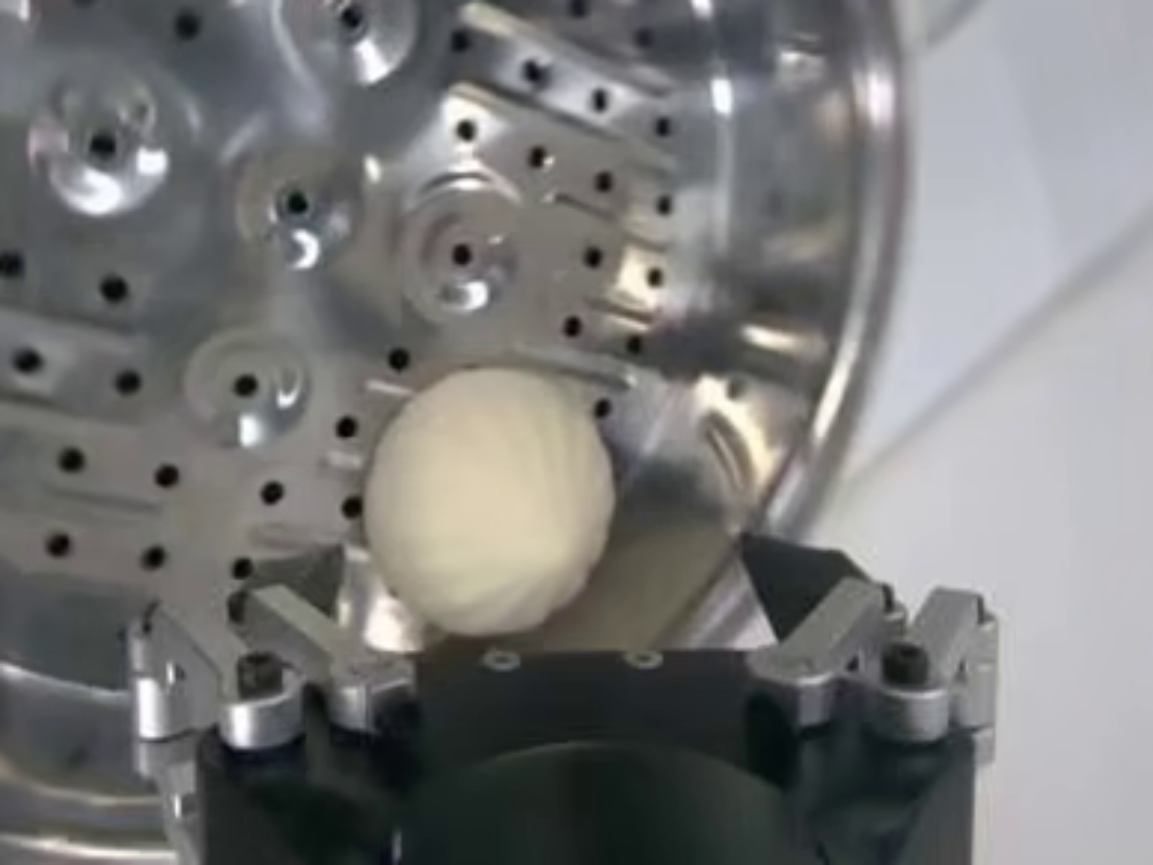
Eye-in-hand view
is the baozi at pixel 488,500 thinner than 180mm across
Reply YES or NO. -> YES
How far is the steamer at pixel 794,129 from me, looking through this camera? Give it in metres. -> 0.285m.
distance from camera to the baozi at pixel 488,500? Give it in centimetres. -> 27.4cm from the camera.
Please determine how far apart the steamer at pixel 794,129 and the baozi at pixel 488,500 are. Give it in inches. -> I get 5.5in.
